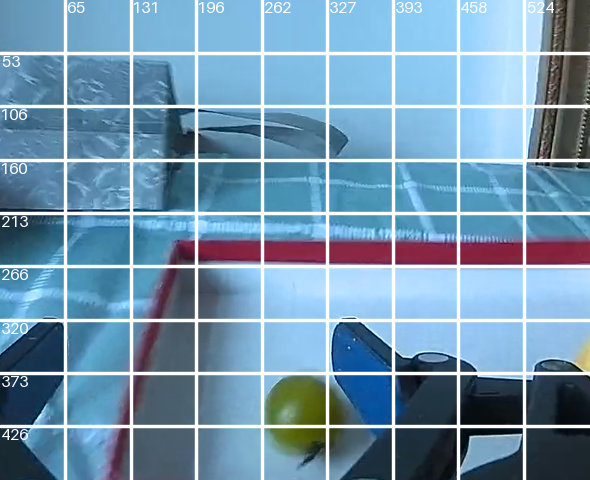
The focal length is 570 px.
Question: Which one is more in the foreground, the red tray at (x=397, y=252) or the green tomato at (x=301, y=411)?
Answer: green tomato

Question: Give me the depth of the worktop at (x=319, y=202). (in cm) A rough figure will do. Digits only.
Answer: 48

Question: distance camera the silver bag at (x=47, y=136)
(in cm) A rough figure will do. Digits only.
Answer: 41

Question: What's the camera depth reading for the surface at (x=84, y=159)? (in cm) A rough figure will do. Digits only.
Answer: 42

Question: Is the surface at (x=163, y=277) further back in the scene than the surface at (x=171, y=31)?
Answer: no

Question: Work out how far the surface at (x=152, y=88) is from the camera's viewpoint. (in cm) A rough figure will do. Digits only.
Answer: 41

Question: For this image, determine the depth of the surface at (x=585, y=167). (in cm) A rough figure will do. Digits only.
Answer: 68

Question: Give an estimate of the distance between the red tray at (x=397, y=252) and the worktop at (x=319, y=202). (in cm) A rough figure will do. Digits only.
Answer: 13

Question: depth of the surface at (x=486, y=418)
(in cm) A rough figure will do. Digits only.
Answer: 10

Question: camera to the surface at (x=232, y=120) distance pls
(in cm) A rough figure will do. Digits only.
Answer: 55

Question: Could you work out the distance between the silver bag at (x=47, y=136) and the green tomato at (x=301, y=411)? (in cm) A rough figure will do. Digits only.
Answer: 31

